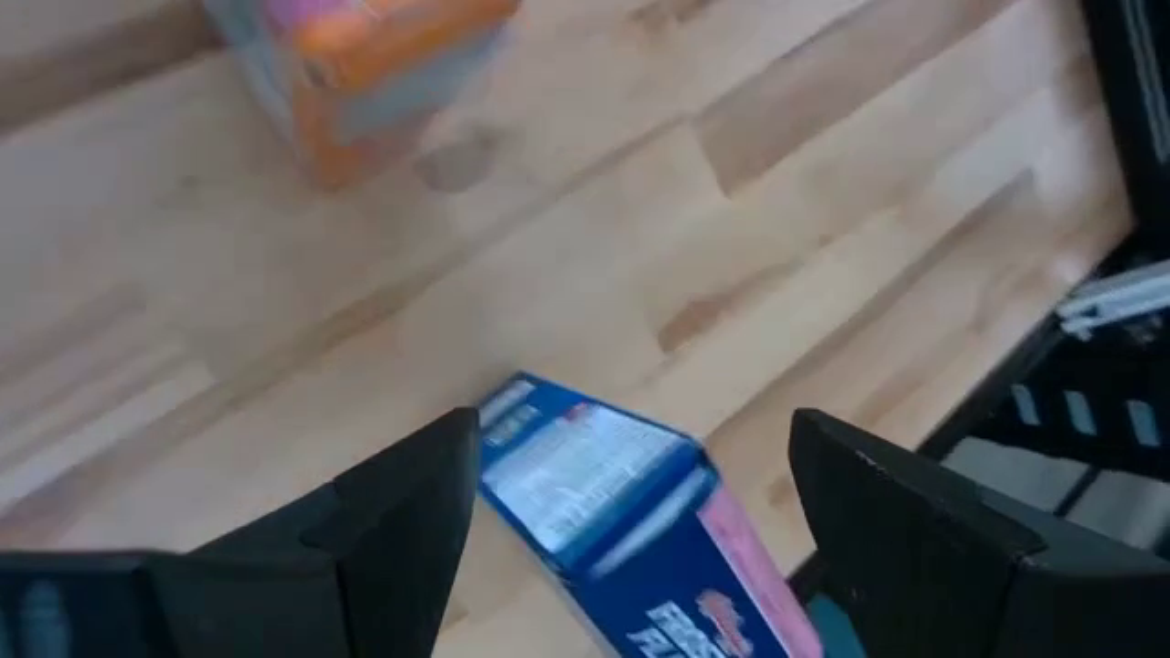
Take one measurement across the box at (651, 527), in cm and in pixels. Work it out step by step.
Physical size ≈ 4.0 cm
Endpoints: (572, 595), (717, 472)
Size in the image = sqrt((717 - 572)^2 + (595 - 472)^2) = 190 px
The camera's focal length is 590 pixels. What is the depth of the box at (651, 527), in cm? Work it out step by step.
Depth = focal length * physical size / size in the image = 590 * 4.0 / 190 = 12.4 cm
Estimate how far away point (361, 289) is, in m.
0.21
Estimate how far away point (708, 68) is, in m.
0.26
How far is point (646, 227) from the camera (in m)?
0.26
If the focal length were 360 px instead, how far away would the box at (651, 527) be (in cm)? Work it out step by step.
Depth = focal length * physical size / size in the image = 360 * 4.0 / 190 = 7.6 cm
